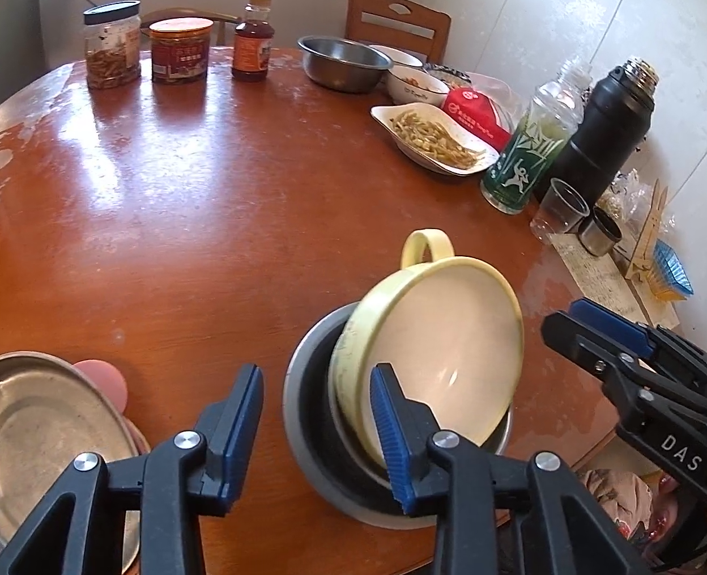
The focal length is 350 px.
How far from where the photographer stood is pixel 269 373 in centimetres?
22.5

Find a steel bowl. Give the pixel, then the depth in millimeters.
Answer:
[309,460], 159 millimeters

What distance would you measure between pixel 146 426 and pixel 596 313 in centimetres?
28.1

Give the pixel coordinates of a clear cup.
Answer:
[560,213]

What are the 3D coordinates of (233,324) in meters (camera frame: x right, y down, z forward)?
(-0.086, 0.026, 0.238)

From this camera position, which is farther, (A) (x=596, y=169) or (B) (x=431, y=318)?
(A) (x=596, y=169)

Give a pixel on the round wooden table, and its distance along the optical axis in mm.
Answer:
(152, 227), 264 mm

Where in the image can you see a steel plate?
(34, 431)

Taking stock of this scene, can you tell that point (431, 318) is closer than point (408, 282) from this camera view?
No

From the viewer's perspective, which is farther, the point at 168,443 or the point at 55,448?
the point at 55,448

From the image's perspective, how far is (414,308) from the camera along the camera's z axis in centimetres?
16.7

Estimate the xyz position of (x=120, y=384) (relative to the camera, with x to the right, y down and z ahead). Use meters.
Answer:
(-0.132, 0.057, 0.161)

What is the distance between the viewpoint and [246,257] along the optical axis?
0.274 meters

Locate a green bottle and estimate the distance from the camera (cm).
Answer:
(527, 153), 36.3 cm

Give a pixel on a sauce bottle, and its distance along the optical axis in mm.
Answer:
(255, 38), 408 mm

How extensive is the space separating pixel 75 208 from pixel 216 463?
31.5 centimetres

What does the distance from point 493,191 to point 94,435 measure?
1.551ft

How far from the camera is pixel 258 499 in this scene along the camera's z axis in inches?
6.92

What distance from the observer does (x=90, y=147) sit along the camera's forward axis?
29.9cm

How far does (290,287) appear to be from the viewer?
0.270 meters

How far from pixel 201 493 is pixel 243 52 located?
558mm

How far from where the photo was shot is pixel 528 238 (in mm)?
416

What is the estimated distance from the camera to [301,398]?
0.177 meters
